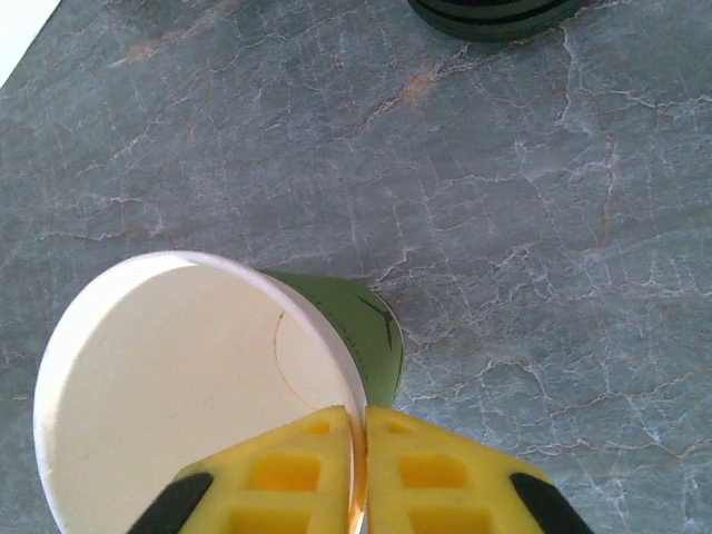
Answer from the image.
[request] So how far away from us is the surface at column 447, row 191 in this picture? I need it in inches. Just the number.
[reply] 7.4
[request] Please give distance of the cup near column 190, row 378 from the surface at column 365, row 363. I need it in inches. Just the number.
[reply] 2.7
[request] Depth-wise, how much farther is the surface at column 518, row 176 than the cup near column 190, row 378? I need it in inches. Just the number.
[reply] 1.4
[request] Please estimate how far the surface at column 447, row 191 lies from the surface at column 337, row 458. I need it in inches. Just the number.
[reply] 5.5
